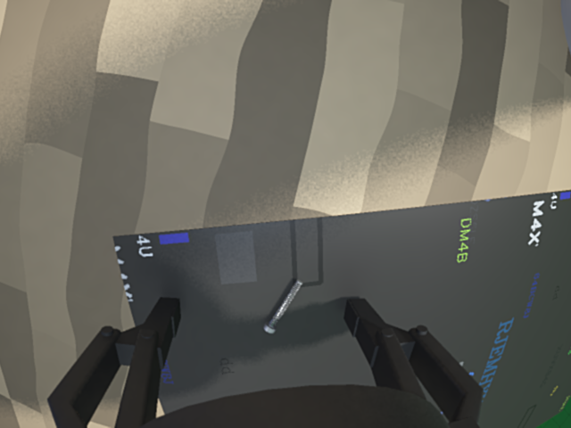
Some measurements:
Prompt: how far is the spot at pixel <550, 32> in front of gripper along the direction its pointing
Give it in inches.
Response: 0.2 in

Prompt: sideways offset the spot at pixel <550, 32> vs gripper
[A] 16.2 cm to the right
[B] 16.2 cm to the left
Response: A

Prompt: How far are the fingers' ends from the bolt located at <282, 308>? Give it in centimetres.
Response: 0.8 cm

